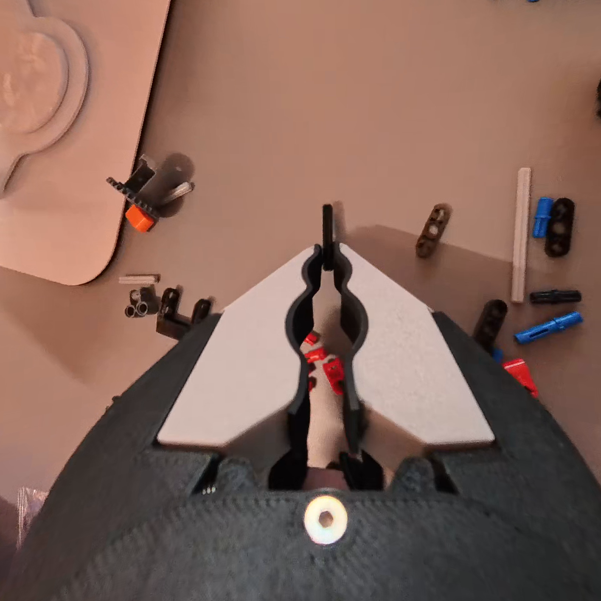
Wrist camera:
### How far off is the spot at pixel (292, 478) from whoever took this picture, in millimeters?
161

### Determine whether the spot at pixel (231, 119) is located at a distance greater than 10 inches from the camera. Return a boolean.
false

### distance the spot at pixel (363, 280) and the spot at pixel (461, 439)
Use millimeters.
55

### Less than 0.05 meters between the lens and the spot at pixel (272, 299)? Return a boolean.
false

